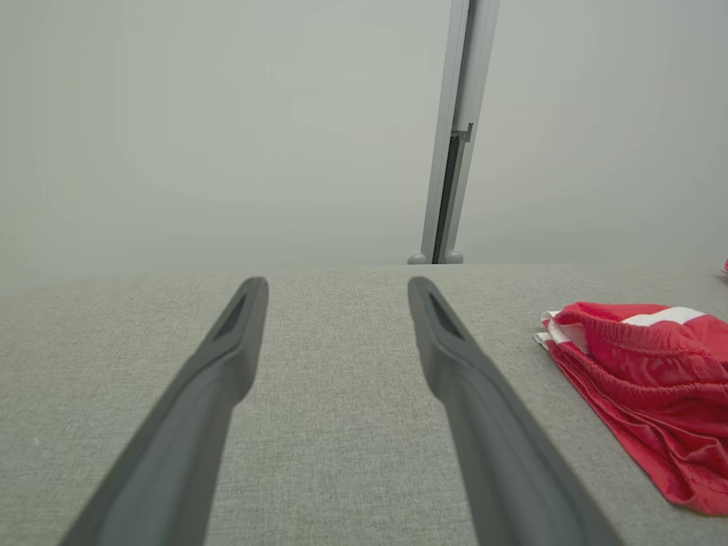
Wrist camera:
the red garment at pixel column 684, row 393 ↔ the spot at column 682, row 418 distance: 23 mm
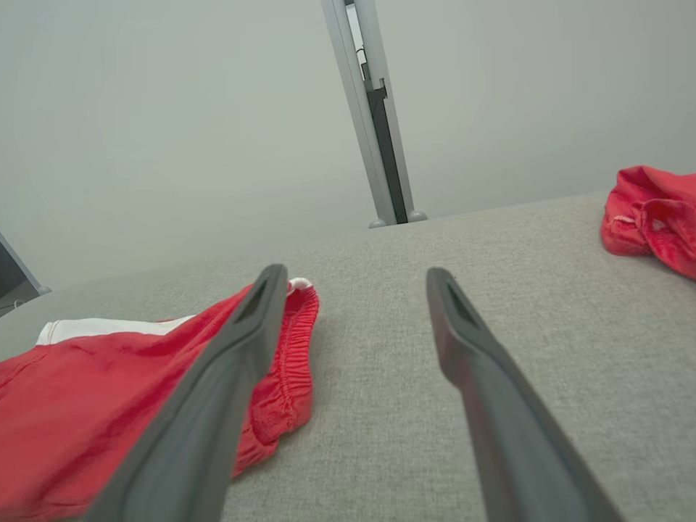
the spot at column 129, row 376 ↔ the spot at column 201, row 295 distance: 134 mm
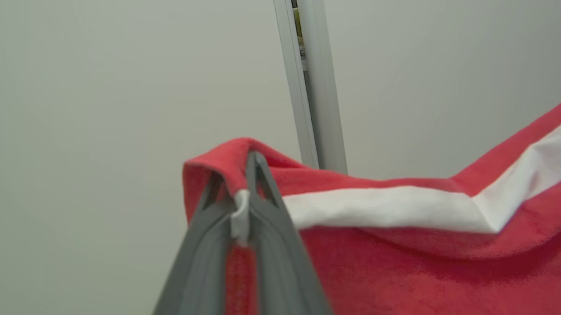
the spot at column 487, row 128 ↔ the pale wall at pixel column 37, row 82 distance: 760 mm
